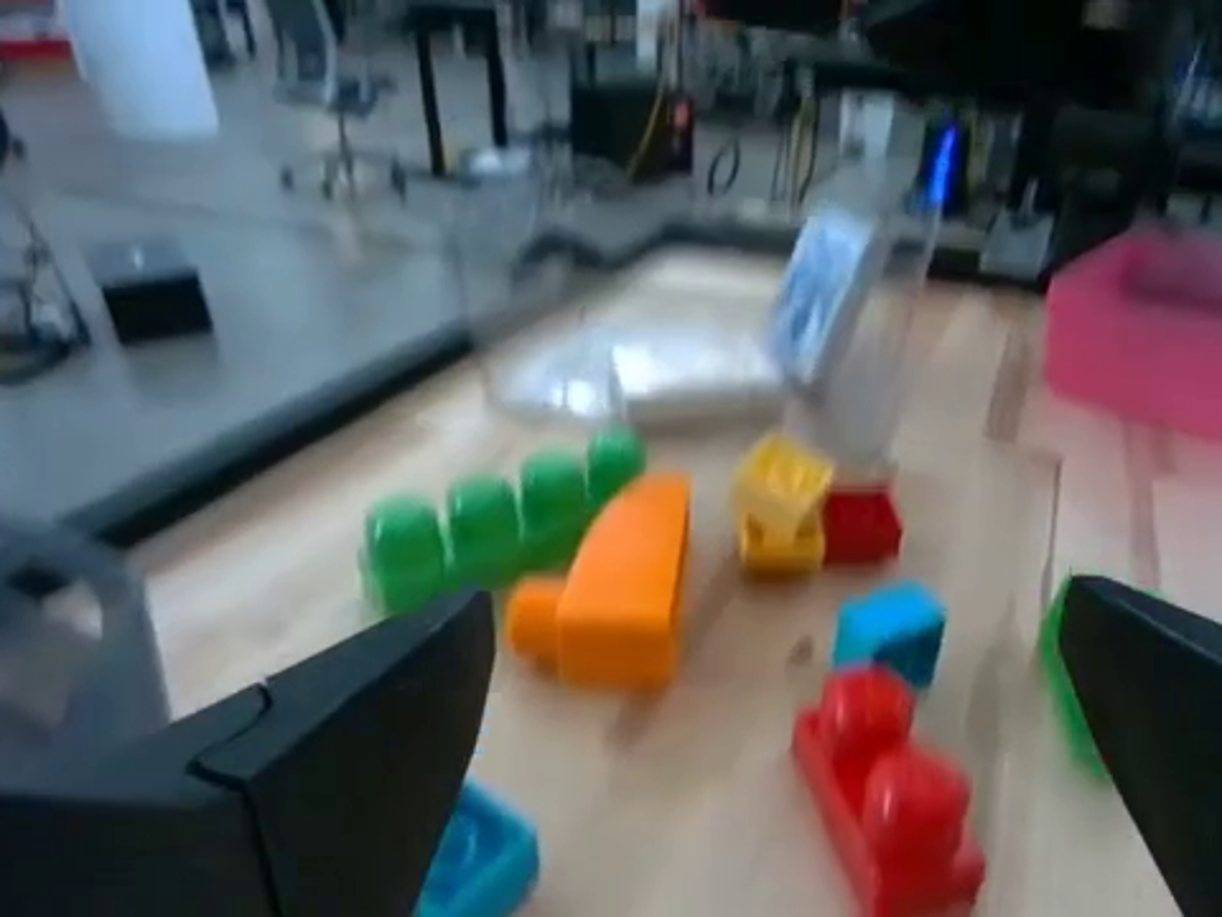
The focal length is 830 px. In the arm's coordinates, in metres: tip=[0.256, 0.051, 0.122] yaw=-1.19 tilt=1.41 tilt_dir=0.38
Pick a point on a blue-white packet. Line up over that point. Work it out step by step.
Blue-white packet: pixel (821, 286)
Where the gripper would land: below the image
Offset right in the image ≈ 0.054 m
Offset up in the image ≈ 0.393 m
Image right, in the arm's axes = (cos(yaw), sin(yaw)) = (cos(-1.19), sin(-1.19)) = (0.372, -0.928)
Image up, in the arm's axes = (-sin(yaw), cos(yaw)) = (0.928, 0.372)
Move = offset right · image right + offset up · image up = 0.054 · (0.372, -0.928) + 0.393 · (0.928, 0.372) = (0.385, 0.096) m
New position = tip + move = (0.256, 0.051) + (0.385, 0.096) = (0.641, 0.147) m
Distance to move = √(0.385² + 0.096²) = 0.397 m
Lined up to begin with (within 0.02 m)? 0.397 ≥ 0.02, so no
